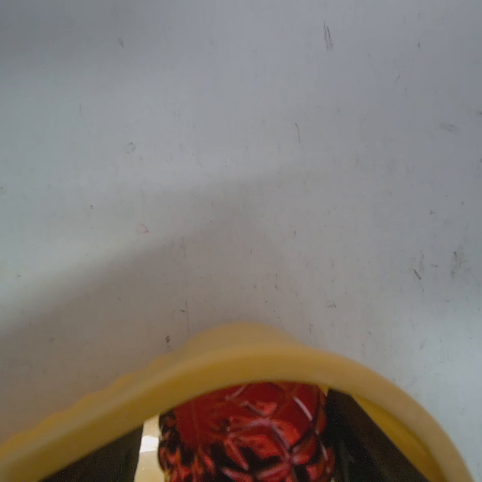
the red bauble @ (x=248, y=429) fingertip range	0.9 in
